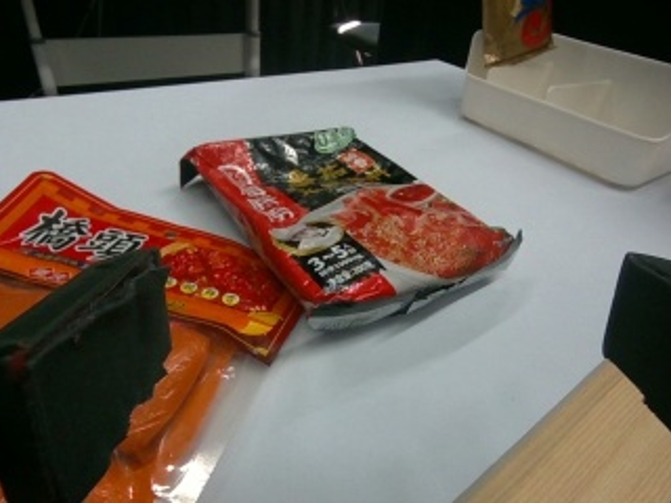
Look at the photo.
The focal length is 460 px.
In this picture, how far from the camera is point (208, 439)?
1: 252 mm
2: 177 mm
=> 2: 177 mm
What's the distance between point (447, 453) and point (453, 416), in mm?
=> 19 mm
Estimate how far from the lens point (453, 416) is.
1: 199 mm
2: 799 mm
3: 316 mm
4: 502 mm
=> 1: 199 mm
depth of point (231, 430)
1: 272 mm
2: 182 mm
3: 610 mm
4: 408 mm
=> 2: 182 mm
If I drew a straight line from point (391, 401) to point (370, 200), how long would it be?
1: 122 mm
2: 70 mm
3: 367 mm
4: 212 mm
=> 1: 122 mm
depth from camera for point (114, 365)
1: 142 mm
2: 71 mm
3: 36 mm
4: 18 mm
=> 2: 71 mm
